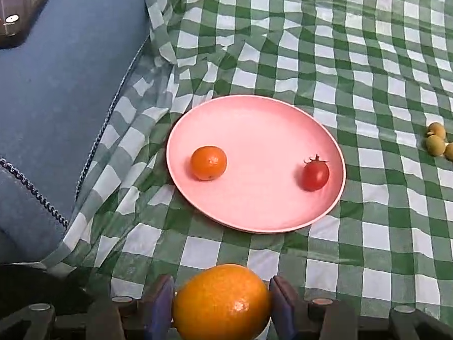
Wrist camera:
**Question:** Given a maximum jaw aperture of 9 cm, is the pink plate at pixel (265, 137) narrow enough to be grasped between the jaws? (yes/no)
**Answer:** no

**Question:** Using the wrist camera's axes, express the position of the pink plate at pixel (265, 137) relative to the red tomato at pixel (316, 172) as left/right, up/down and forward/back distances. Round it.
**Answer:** left: 5 cm, then up: 4 cm, then forward: 5 cm

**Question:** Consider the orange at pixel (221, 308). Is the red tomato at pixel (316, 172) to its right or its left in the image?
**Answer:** right

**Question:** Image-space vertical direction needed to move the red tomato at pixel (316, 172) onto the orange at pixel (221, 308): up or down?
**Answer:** down

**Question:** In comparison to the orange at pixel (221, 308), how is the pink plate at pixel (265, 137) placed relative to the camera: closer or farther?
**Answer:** farther

